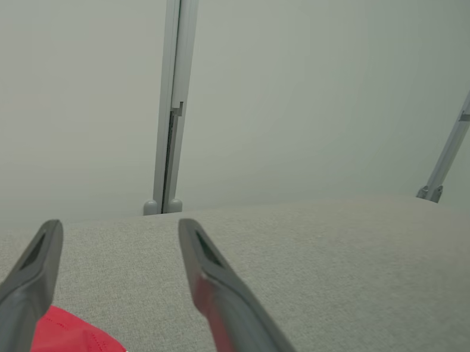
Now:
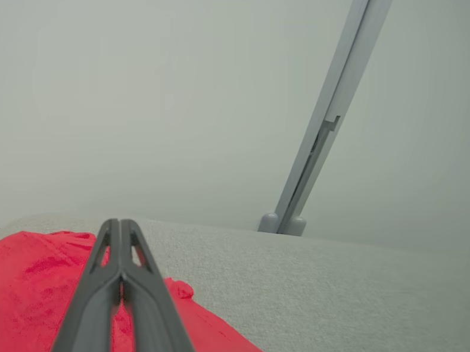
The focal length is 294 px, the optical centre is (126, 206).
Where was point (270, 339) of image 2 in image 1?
[113, 316]
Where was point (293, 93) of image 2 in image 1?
[138, 85]
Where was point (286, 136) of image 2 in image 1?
[143, 126]
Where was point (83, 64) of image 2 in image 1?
out of view
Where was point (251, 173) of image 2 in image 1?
[122, 167]
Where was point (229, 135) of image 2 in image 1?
[91, 133]
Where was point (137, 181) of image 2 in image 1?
[11, 195]
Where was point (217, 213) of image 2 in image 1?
[101, 211]
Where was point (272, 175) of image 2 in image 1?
[141, 165]
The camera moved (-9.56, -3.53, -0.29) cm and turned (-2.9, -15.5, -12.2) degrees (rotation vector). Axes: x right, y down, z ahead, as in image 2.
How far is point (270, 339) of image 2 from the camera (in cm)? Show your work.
Match in image 1: (113, 316)
Lens distortion: small
Without the rotation = (113, 316) rotated by (2.9, 15.5, 12.2) degrees = (171, 304)
Disparity in x = 171 - 270 = -99 px
Pixels from centre = 171 - 126 = 45 px
Depth = (focal length * move right - pixels from centre * move ahead) / disparity = (294 * (-9.56) - 45 * (-0.29)) / (-99) = (-2810.64 - (-13.05)) / (-99) = -2797.59 / (-99) = 28.3 cm
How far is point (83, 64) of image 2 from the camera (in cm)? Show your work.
Match in image 1: out of view, so can't triangulate
Depth by eye ≈ 63.5 cm
